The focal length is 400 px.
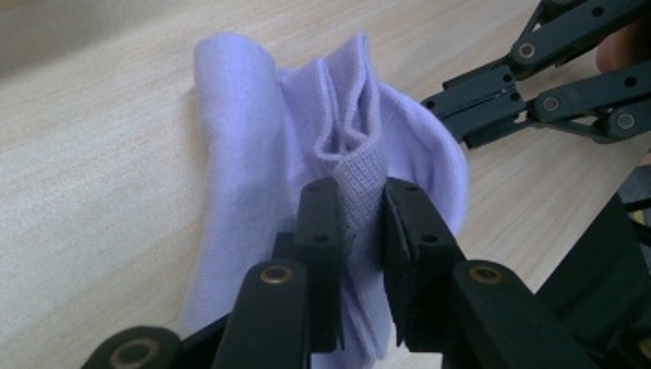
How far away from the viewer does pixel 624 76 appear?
0.127 meters

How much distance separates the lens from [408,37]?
17.9 cm

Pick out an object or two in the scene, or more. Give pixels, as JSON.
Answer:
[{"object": "crumpled lilac knit sock", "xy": [336, 150]}]

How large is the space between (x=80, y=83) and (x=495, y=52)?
7.13 inches

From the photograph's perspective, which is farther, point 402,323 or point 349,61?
point 349,61

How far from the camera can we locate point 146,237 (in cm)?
12.1

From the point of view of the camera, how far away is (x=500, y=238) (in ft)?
0.582

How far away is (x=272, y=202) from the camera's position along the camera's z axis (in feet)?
0.353

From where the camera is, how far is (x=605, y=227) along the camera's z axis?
283mm

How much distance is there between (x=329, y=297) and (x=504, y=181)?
5.42 inches

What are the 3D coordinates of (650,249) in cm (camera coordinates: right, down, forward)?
(97.1, 19.6, 119.6)

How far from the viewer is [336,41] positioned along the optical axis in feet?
0.533

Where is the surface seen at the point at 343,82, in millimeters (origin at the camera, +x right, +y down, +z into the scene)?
(5, -27, 107)

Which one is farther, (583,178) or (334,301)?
(583,178)

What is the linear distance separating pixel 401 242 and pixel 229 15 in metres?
0.110

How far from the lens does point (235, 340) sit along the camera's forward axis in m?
0.055

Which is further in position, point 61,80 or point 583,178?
point 583,178

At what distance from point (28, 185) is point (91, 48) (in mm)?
46
